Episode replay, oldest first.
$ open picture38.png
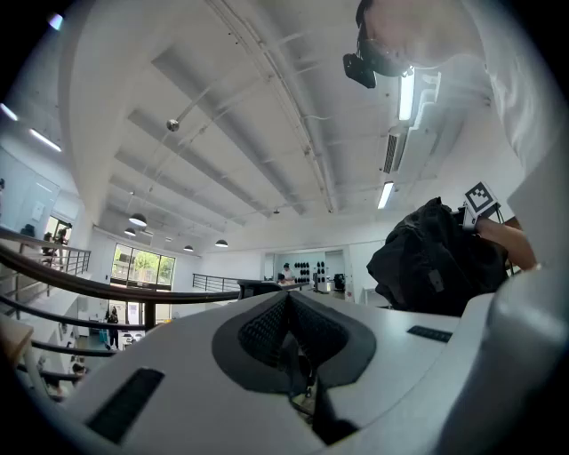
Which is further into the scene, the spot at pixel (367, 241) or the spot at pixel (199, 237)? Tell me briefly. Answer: The spot at pixel (199, 237) is further away.
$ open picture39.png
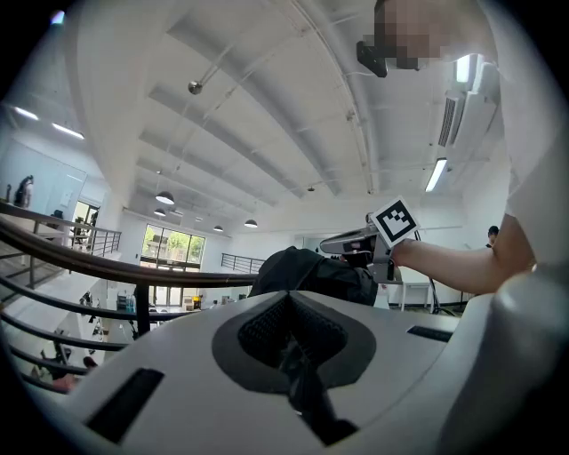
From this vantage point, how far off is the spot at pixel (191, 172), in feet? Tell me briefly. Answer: The spot at pixel (191, 172) sits about 12.5 ft away.
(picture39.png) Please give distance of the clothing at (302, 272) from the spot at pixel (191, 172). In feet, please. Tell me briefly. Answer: roughly 16.8 ft
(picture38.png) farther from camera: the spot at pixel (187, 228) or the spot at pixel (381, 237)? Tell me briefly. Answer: The spot at pixel (187, 228) is farther.
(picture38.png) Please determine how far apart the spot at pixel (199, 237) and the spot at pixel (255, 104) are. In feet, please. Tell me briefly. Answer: I'd say 23.6 ft.
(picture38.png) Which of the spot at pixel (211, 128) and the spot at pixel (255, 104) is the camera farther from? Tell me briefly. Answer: The spot at pixel (211, 128) is deeper.
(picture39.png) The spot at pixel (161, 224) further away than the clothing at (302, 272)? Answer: yes
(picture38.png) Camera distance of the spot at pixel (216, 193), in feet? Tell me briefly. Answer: 13.4 ft.
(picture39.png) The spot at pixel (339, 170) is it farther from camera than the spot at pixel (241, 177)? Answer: no
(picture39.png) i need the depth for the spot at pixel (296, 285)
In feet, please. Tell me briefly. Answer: Depth: 1.0 ft.
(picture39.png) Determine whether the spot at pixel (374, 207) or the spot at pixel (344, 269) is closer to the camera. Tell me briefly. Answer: The nearer one is the spot at pixel (344, 269).
